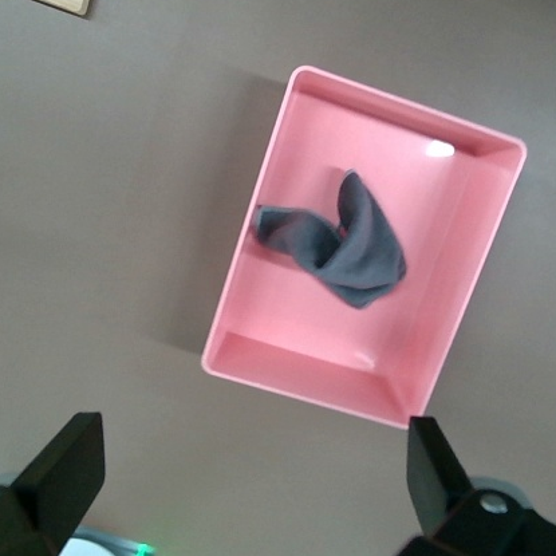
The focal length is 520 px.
<question>Relative to where the hand is now, is the bin at (457,290) left or right?</question>
<answer>right</answer>
<question>If the end effector travels 29 cm straight along where it's pointed, does it stop short of the bin at (457,290)? Yes or no?</question>
<answer>yes</answer>
